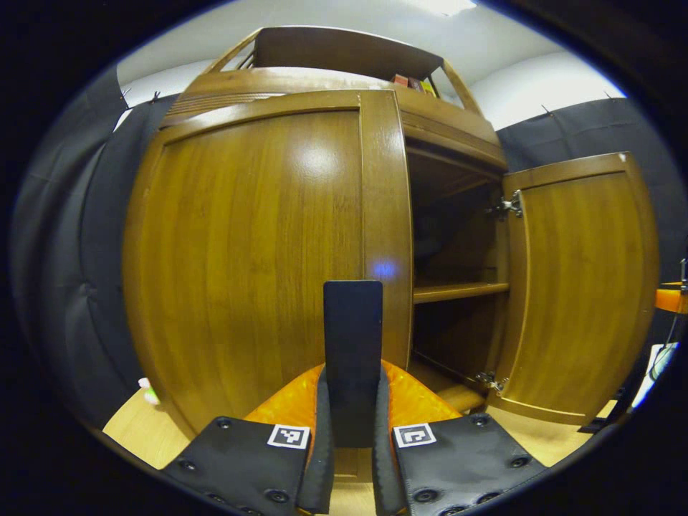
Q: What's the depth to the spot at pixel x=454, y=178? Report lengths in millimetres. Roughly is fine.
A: Around 367 millimetres.
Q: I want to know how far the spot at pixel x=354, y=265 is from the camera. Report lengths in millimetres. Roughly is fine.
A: Around 153 millimetres.
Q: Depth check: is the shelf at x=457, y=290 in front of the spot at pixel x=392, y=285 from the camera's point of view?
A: No.
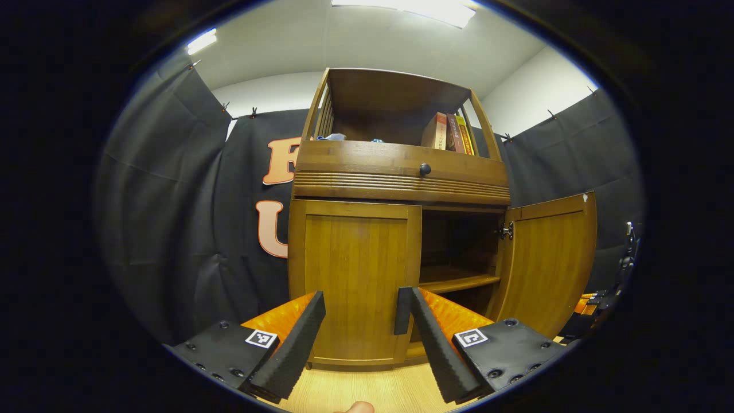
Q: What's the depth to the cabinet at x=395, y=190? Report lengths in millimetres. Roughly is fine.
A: Around 393 millimetres.
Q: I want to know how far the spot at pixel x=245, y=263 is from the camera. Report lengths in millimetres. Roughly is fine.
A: Around 826 millimetres.
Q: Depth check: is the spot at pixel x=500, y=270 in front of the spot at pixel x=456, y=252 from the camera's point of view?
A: Yes.
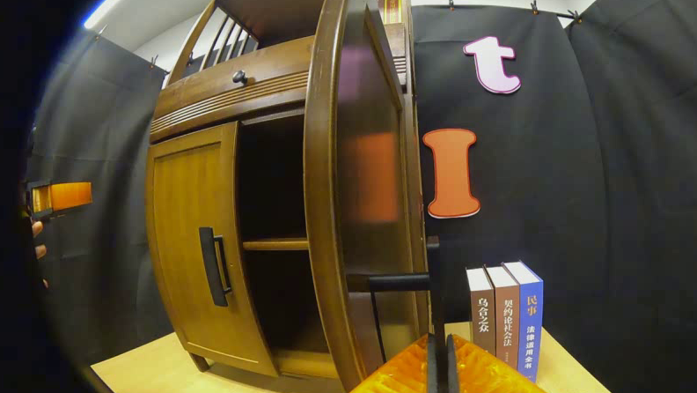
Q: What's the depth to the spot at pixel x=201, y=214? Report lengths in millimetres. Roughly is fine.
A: Around 469 millimetres.
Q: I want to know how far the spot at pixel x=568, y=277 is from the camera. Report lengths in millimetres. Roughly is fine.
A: Around 695 millimetres.
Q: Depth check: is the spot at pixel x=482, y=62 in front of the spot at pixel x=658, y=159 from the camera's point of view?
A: No.
